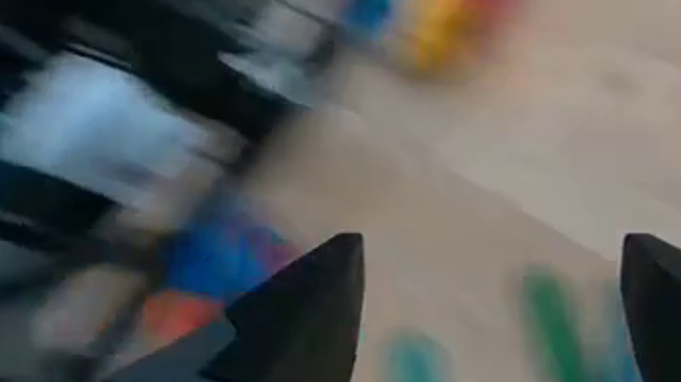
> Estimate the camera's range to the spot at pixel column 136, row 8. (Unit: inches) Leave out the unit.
21.6
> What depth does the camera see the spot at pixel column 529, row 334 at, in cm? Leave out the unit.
38.4
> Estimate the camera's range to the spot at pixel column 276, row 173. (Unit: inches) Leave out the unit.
26.0
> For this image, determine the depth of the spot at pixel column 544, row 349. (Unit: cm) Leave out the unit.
37.2
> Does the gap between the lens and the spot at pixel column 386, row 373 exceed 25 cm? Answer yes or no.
Yes
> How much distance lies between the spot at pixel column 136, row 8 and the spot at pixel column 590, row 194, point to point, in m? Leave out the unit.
0.396
